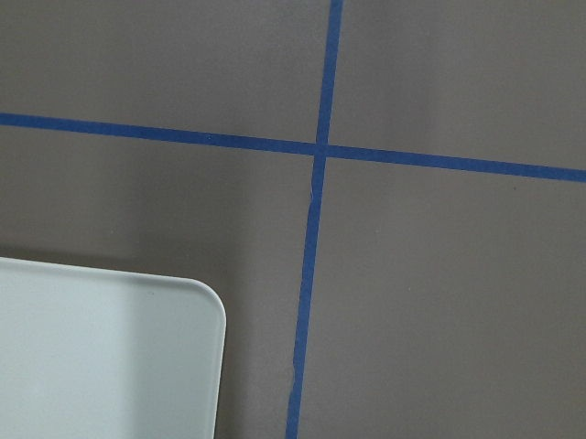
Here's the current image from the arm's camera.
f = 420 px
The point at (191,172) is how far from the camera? roughly 35.2 cm
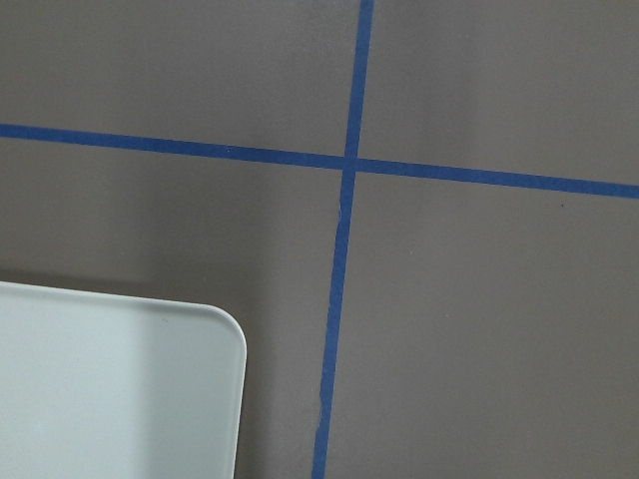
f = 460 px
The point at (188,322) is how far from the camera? roughly 35.1 cm
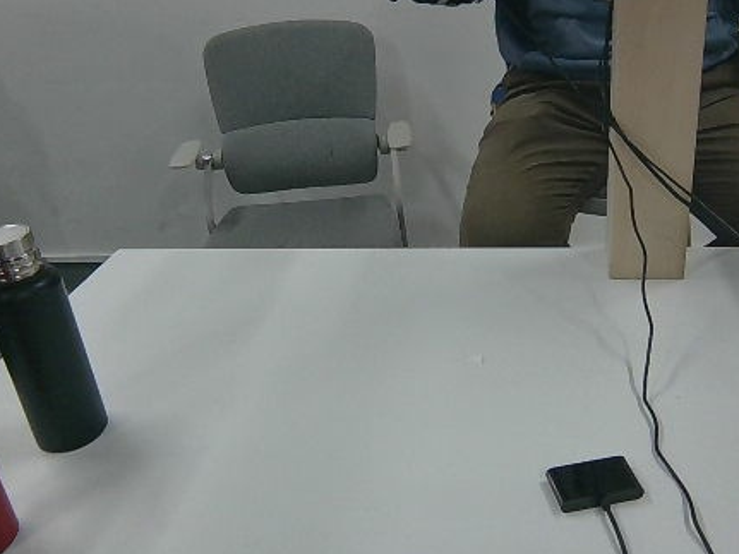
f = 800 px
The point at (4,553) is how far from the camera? roughly 71.2 cm
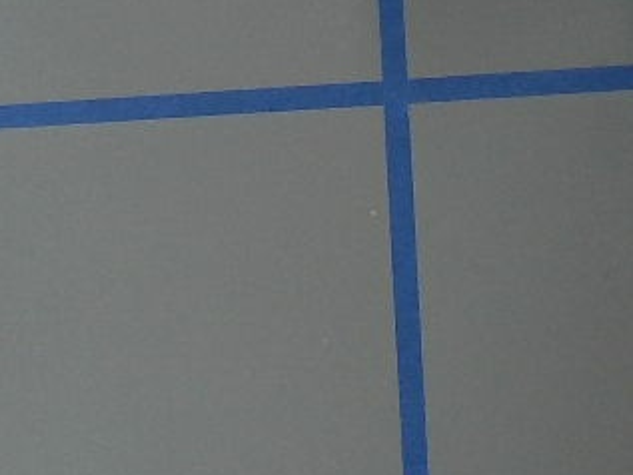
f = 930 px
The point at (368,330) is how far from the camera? roughly 37.7 cm
